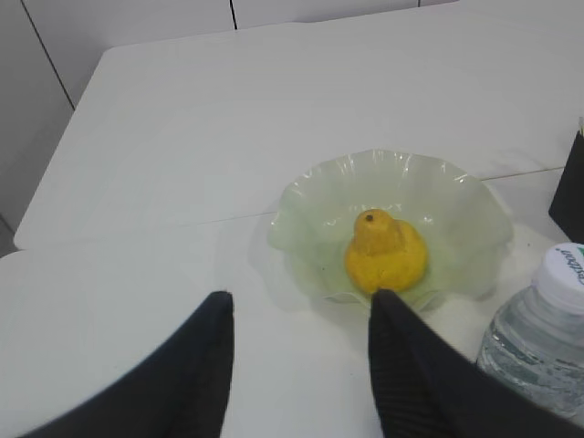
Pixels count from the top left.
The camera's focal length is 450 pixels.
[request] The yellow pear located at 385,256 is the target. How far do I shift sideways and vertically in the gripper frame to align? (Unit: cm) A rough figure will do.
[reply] The in-plane displacement from the gripper axis to the yellow pear located at 385,256 amounts to 8cm right and 11cm down.
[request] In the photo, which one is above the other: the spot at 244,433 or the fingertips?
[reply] The fingertips appear above the spot at 244,433 in the photo.
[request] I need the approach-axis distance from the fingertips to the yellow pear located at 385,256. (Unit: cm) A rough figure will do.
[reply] It's 24cm.
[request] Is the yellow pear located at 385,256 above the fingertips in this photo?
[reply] Yes.
